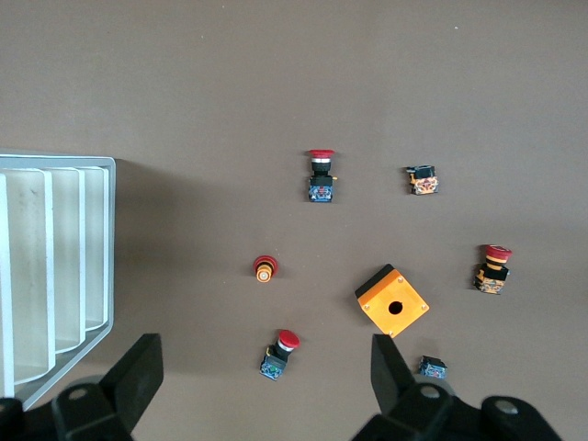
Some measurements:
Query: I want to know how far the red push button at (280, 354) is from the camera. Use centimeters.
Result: Roughly 58.2cm from the viewpoint.
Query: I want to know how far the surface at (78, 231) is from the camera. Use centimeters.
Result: Roughly 47.1cm from the viewpoint.
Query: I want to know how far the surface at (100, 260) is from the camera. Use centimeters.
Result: Roughly 54.3cm from the viewpoint.
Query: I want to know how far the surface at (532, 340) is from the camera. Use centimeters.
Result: Roughly 61.4cm from the viewpoint.
